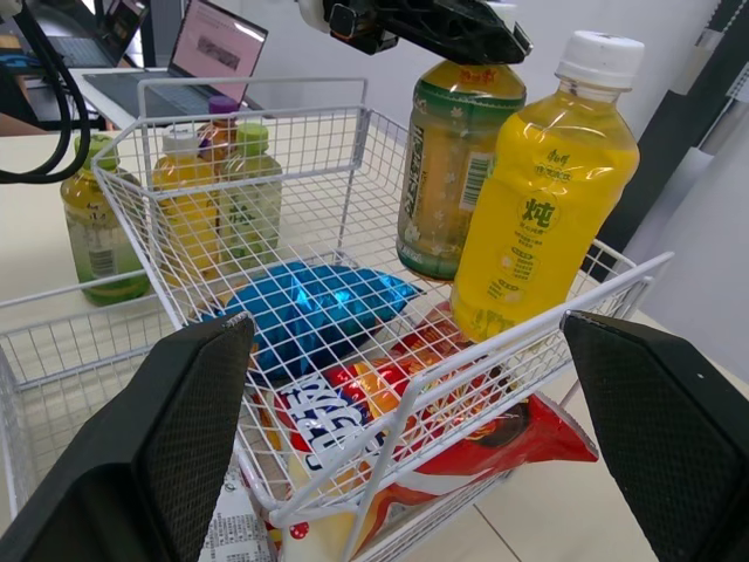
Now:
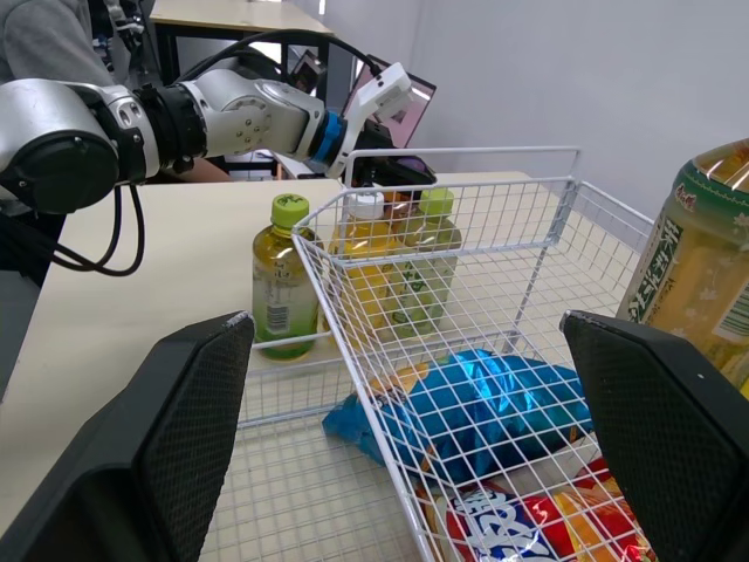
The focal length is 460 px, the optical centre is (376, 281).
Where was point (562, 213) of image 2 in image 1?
[360, 138]
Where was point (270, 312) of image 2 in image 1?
[93, 257]
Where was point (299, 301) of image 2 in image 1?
[122, 242]
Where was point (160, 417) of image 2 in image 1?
on the gripper
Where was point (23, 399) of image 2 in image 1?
out of view
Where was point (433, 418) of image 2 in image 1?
hidden
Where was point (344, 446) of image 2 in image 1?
hidden
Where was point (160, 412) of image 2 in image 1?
on the gripper
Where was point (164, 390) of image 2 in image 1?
on the gripper
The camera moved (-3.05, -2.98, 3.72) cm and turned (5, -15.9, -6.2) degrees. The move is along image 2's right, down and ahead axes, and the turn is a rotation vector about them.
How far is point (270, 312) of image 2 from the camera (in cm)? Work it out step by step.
In image 1: (93, 257)
Lens distortion: small
Without the rotation = (93, 257) rotated by (-5, 15.9, 6.2) degrees = (249, 277)
Disparity in y = 277 - 312 = -35 px
Pixels from centre = 277 - 281 = -4 px
Depth = (focal length × move down - pixels from centre × move ahead) / disparity = (460 × (-2.98) - (-4) × 3.72) / (-35) = (-1370.8 - (-14.88)) / (-35) = -1355.92 / (-35) = 38.7 cm
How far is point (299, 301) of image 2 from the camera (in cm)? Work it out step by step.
In image 1: (122, 242)
Lens distortion: small
Without the rotation = (122, 242) rotated by (-5, 15.9, 6.2) degrees = (273, 266)
Disparity in y = 266 - 301 = -35 px
Pixels from centre = 266 - 281 = -15 px
Depth = (focal length × move down - pixels from centre × move ahead) / disparity = (460 × (-2.98) - (-15) × 3.72) / (-35) = (-1370.8 - (-55.8)) / (-35) = -1315 / (-35) = 37.6 cm
